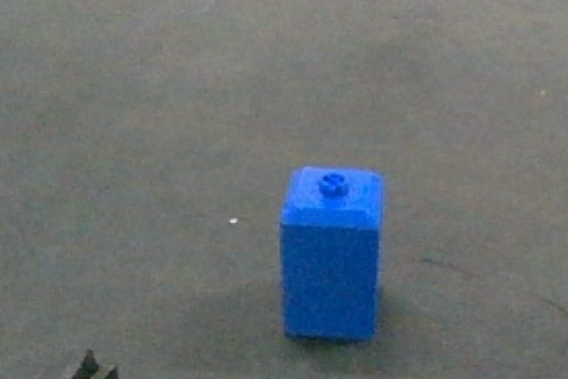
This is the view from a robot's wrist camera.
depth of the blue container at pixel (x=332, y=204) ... 14.6 in.
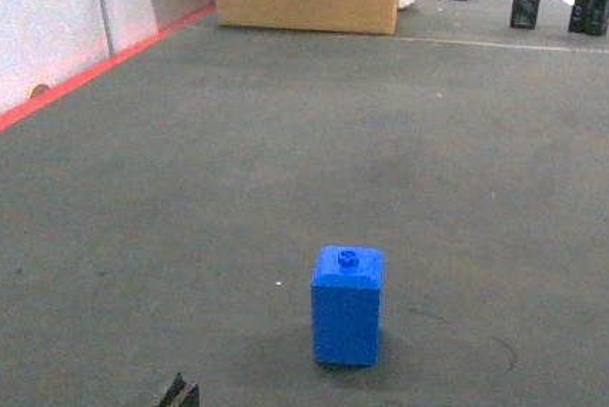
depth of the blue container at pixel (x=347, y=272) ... 14.6 in.
